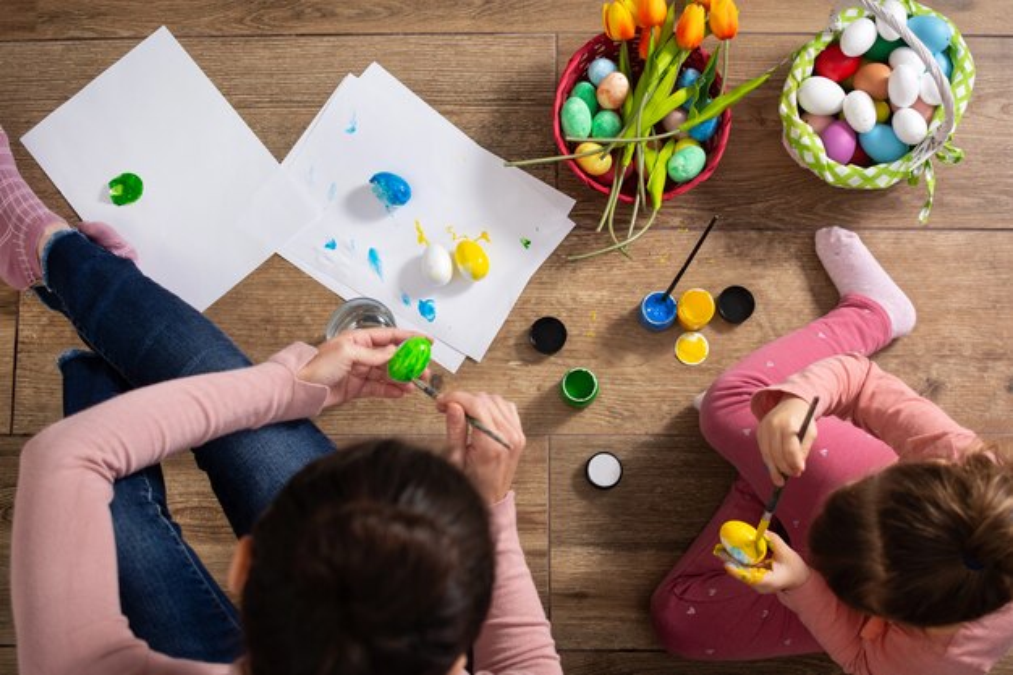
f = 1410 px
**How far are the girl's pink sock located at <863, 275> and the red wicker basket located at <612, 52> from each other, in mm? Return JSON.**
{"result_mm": 391}

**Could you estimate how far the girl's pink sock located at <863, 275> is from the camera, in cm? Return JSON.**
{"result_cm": 164.3}

